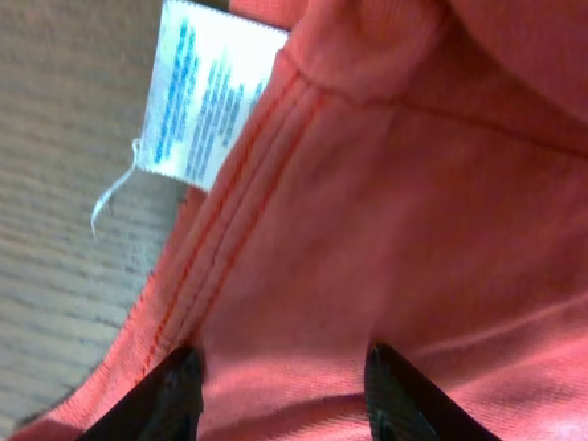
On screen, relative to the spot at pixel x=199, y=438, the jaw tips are higher.
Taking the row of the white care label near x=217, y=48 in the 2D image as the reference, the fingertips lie below it.
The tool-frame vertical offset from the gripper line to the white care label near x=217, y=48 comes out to 6.5 cm up.
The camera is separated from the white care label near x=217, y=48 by 7.9 cm.
